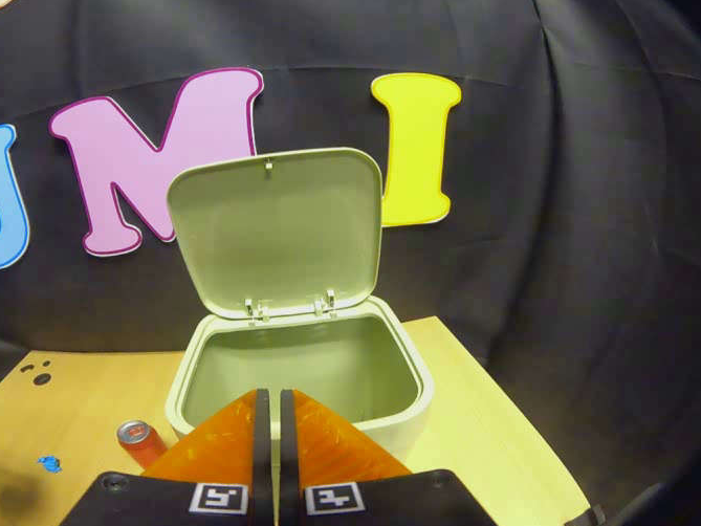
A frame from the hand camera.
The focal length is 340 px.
**Question:** distance from camera to the open pale-green plastic bin seen at x=299, y=366?
(A) 67.8 in
(B) 16.4 in
(C) 33.4 in
(D) 8.1 in
**Answer:** (B) 16.4 in

**Question:** Give me the range from the camera to point x=329, y=192.
(A) 12.3 in
(B) 8.0 in
**Answer:** (A) 12.3 in

**Question:** From this vantage point, how far off is point x=233, y=11?
(A) 13.4 in
(B) 20.4 in
**Answer:** (A) 13.4 in

**Question:** Estimate how far point x=425, y=188 lies from the open pale-green plastic bin seen at x=299, y=366 in the physical scene.
(A) 3.8 in
(B) 15.5 in
(C) 7.7 in
**Answer:** (B) 15.5 in

